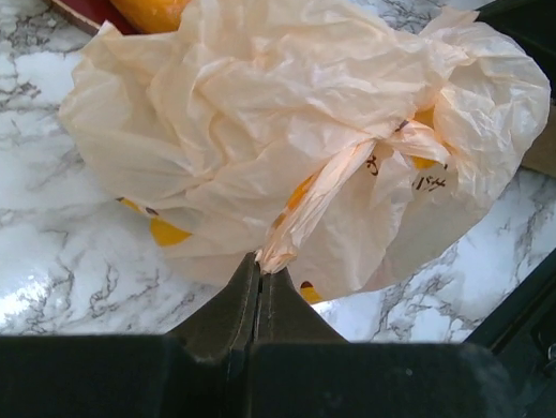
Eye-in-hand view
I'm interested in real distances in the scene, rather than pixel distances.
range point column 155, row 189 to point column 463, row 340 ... 344 millimetres
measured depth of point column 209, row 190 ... 180 millimetres
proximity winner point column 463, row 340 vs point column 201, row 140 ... point column 201, row 140
